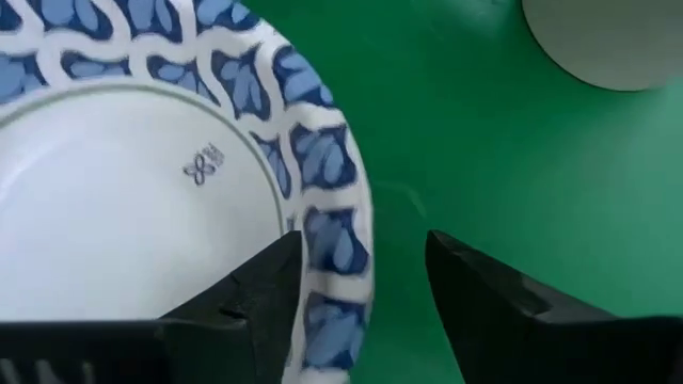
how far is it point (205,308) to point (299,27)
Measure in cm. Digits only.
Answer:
16
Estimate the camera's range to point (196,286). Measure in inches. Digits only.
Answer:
6
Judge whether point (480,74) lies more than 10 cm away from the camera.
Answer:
Yes.
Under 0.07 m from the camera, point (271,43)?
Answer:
No.
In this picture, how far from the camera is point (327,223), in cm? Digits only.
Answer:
12
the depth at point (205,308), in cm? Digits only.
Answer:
6
